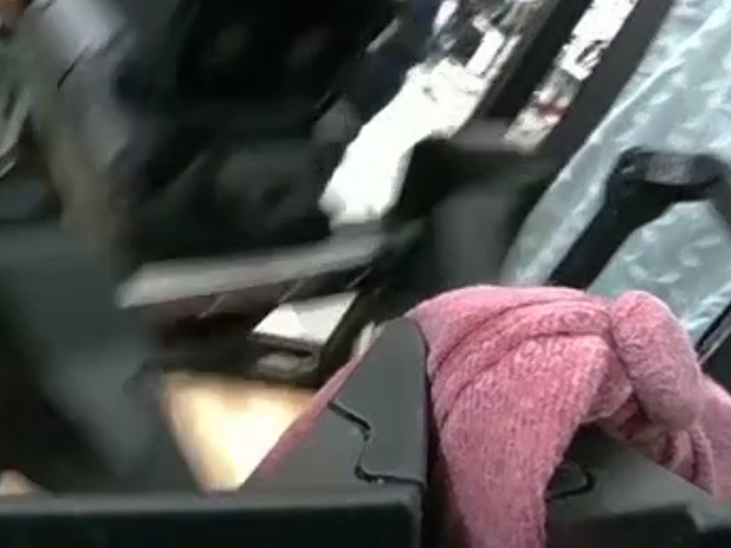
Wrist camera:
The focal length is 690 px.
Checking: how far is pixel <723, 7> from my camera right now in inches?
=> Somewhere near 101.2 inches.
Estimate the camera's range to pixel <387, 332>. Answer in inches.
=> It's about 4.0 inches away.
Camera distance of pixel <406, 332> in inches?
=> Pixel <406, 332> sits about 3.9 inches away.
Determine whether pixel <160, 487> or pixel <432, 317> is closer to the camera.
=> Should be pixel <432, 317>.
Distance of pixel <160, 487> relative to pixel <406, 332> in inches?
=> That's roughly 2.2 inches.
